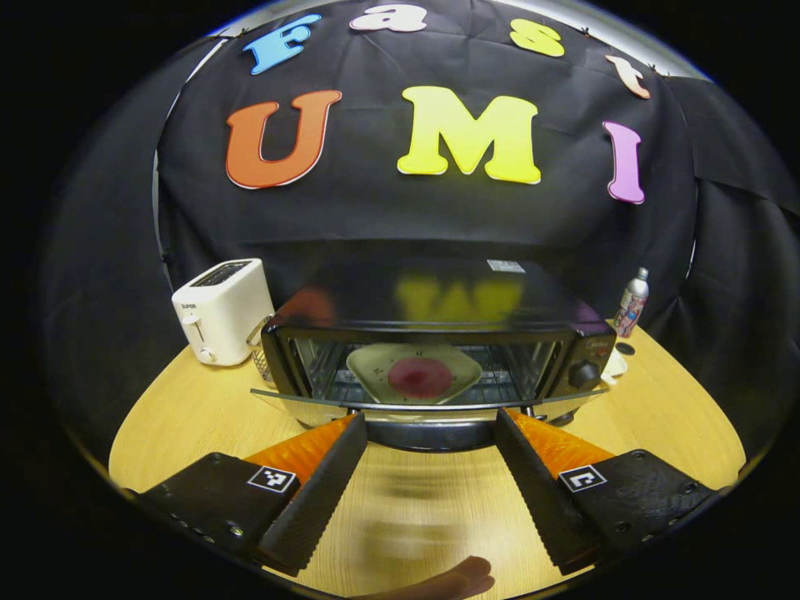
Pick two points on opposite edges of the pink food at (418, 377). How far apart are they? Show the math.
Physical size ~ 7.8 cm
Opposite edges: (388, 377), (452, 377)
Size in pixels = 452 - 388 = 64 px
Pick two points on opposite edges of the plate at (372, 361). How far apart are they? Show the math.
Physical size ~ 16.1 cm
Opposite edges: (352, 373), (480, 375)
Size in pixels = sqrt((480 - 352)**2 + (375 - 373)**2) = 128 px
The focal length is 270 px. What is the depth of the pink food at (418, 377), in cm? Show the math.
Distance = focal length * physical size / size in pixels = 270 * 7.8 / 64 = 32.9 cm
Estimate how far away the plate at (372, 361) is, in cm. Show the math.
Distance = focal length * physical size / size in pixels = 270 * 16.1 / 128 = 34.0 cm
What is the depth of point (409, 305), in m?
0.237
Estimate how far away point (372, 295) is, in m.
0.254
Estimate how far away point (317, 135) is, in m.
0.446
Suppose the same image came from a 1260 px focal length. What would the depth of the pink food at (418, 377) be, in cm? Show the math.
Distance = focal length * physical size / size in pixels = 1260 * 7.8 / 64 = 153.6 cm
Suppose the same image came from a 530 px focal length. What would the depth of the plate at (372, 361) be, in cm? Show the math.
Distance = focal length * physical size / size in pixels = 530 * 16.1 / 128 = 66.7 cm
